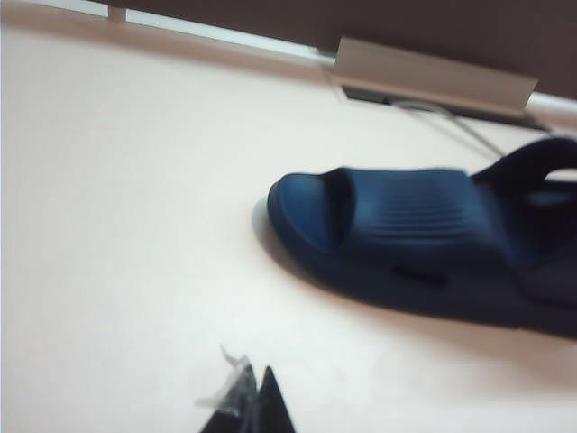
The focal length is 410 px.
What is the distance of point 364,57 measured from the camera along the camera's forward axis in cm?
63.3

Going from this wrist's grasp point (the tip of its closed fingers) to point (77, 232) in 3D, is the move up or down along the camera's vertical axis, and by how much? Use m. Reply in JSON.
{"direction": "up", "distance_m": 0.028}

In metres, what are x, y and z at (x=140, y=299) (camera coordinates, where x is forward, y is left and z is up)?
(0.240, 0.091, -0.048)

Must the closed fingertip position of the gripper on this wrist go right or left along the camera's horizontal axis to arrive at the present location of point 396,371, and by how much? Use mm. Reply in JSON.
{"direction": "right", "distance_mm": 68}

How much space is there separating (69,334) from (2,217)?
0.105m

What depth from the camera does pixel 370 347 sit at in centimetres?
25.2

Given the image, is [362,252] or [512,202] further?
[512,202]

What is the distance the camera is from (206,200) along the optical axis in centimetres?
32.5

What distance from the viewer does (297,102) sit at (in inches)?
20.62

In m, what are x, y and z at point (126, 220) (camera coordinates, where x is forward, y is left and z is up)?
(0.287, 0.119, -0.002)

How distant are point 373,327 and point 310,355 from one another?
2.01 inches

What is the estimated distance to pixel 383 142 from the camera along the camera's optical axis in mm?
491

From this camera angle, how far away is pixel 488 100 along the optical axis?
0.715 metres

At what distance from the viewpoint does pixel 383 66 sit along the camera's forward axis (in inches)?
25.43

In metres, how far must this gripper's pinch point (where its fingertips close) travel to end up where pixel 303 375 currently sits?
0.140

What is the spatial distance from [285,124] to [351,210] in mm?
215

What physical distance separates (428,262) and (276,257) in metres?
0.104

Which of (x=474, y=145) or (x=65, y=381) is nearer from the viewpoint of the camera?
(x=65, y=381)

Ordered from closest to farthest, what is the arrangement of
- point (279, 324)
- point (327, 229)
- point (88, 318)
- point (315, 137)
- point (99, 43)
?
point (88, 318) → point (279, 324) → point (327, 229) → point (315, 137) → point (99, 43)

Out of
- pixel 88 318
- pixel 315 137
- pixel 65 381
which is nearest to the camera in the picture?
pixel 65 381

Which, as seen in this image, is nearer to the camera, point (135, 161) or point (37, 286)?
point (37, 286)

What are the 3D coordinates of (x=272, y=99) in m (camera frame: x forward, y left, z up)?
(0.512, 0.030, 0.147)

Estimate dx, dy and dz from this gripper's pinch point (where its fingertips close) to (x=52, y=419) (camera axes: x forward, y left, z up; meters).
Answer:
(0.085, 0.098, -0.051)

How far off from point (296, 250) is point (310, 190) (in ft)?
0.195

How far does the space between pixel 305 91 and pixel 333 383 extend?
424 mm

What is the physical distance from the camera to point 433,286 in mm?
269

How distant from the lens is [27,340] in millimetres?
205
